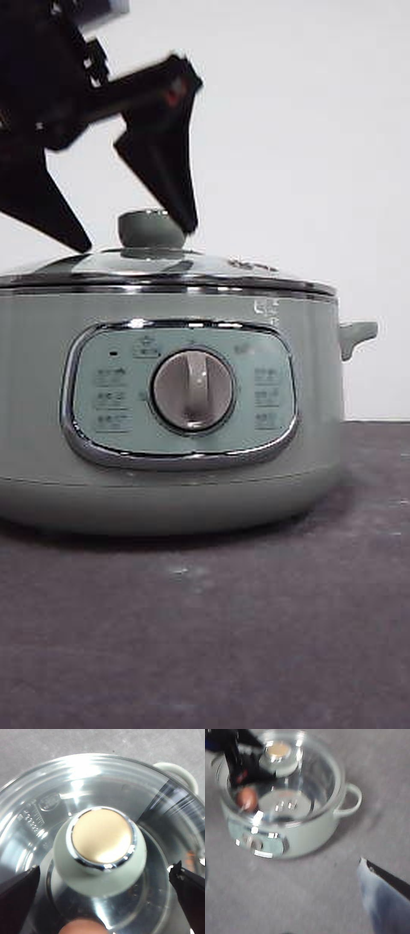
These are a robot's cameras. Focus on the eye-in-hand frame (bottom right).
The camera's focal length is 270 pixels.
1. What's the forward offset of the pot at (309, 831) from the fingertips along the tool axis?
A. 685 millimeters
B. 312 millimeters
B
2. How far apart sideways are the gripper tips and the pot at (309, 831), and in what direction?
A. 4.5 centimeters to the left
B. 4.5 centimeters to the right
B
